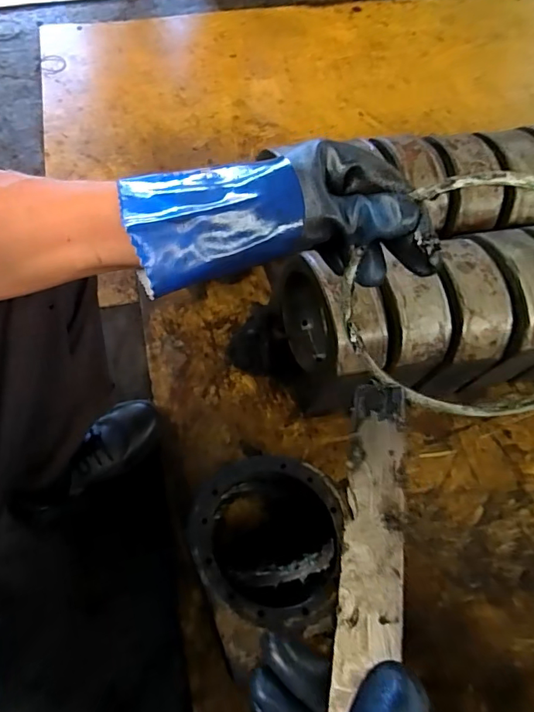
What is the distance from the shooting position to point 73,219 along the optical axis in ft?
0.97

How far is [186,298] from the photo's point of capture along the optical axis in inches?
36.91

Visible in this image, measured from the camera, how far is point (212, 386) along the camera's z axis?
863mm

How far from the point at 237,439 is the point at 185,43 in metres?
1.25

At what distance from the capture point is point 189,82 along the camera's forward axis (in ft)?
4.13

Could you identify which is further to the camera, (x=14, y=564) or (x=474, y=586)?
(x=474, y=586)

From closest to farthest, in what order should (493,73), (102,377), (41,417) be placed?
(41,417)
(102,377)
(493,73)

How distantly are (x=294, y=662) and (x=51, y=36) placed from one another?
1.72m

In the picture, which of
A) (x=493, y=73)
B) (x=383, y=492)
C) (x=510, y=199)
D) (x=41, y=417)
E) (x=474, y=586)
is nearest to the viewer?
(x=383, y=492)

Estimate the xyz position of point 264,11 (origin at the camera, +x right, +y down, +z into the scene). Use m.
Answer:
(-0.027, -1.163, 1.497)

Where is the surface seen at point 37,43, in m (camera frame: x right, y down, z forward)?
(-0.731, -0.986, 1.267)

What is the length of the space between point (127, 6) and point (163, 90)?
0.51 m

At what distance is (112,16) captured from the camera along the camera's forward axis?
1.41m

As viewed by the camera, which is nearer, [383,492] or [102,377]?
[383,492]

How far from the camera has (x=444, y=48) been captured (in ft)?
5.06

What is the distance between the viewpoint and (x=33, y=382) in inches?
15.72

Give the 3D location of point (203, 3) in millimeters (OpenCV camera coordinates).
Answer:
(-239, -1233, 1509)

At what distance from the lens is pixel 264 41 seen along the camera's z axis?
142.3 cm

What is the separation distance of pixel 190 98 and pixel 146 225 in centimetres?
117.5

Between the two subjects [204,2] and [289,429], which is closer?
[289,429]

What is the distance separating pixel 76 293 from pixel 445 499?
72.0cm

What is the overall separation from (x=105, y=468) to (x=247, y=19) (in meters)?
1.52

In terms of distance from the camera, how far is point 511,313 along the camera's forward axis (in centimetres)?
77.8
